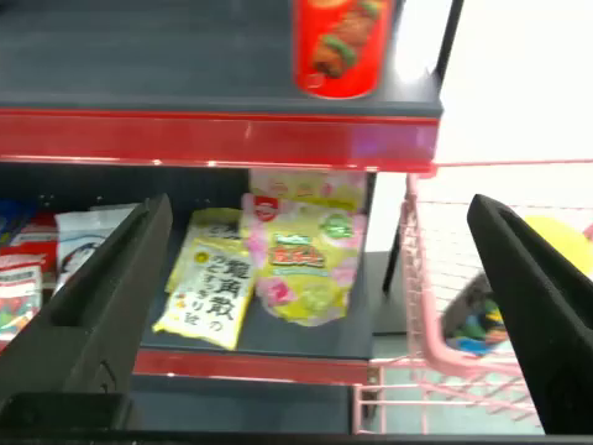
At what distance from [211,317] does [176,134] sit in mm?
399

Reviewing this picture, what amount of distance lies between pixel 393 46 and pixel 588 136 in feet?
6.68

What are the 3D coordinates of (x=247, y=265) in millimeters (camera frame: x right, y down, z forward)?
(-85, 75, 696)

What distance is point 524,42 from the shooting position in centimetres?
240.9

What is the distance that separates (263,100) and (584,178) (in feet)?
6.03

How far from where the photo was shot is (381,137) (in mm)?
292

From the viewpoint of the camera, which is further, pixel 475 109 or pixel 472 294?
pixel 475 109

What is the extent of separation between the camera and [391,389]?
1.03 m

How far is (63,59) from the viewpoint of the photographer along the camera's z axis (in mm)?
363

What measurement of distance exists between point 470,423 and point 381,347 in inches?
11.27

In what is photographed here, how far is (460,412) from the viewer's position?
3.353 ft

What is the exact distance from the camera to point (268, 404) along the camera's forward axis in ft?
3.10

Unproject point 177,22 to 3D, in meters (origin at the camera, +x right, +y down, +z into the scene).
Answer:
(-0.128, -0.213, 0.428)

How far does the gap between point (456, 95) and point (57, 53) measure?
207.5 cm

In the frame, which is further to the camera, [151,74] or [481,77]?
[481,77]

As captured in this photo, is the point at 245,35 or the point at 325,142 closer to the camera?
the point at 325,142

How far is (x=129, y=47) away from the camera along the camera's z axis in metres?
0.38

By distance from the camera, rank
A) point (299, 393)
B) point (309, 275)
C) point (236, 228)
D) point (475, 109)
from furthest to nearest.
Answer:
1. point (475, 109)
2. point (299, 393)
3. point (236, 228)
4. point (309, 275)

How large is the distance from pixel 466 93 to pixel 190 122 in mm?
2149

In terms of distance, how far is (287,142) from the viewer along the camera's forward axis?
0.965ft

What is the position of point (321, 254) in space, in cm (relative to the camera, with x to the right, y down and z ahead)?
(3.4, 4.4, 55.5)

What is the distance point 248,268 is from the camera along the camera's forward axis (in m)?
0.69

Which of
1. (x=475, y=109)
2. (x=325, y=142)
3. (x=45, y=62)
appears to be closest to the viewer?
(x=325, y=142)
